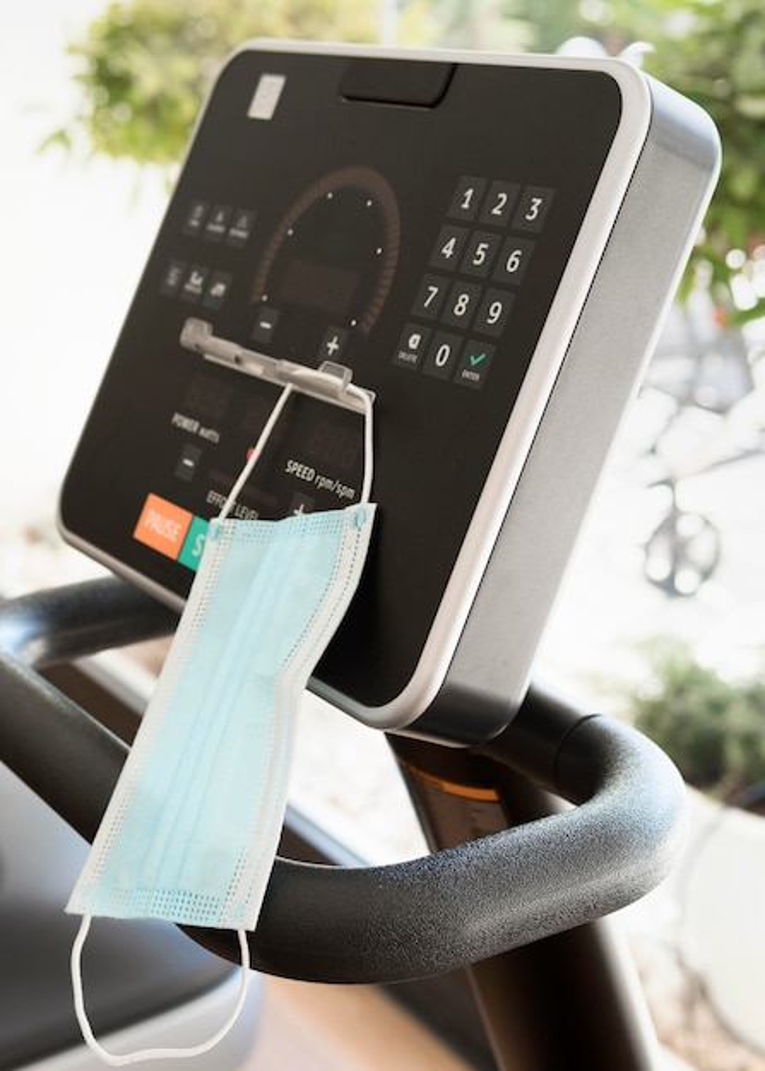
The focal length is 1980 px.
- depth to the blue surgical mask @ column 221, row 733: 80 cm
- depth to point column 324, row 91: 94 cm
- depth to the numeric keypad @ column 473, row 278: 83 cm
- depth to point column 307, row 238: 91 cm
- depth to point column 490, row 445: 79 cm
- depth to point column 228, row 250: 95 cm
